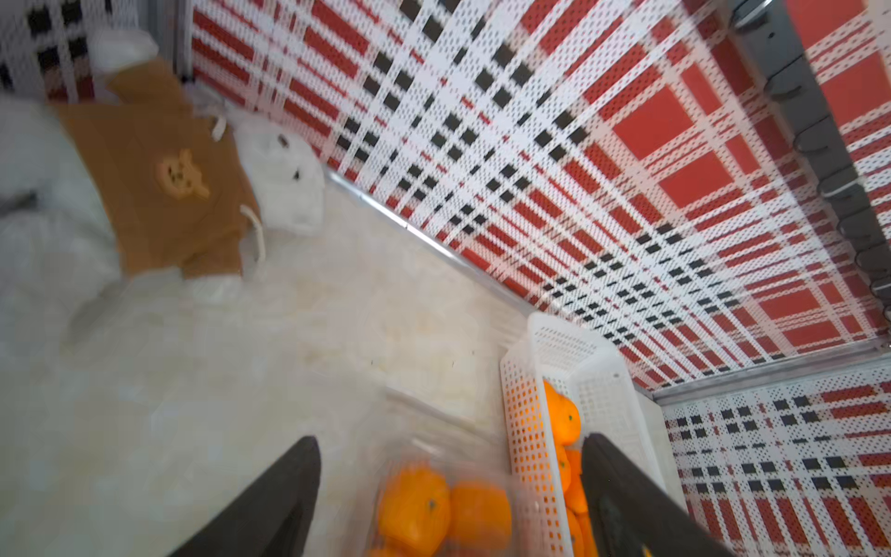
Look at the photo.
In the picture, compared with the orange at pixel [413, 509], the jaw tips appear higher.
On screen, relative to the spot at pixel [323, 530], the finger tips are higher.
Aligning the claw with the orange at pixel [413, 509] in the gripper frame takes 3.5 cm left and 22.8 cm down.
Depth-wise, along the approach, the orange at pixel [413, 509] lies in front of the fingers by 10.7 cm.
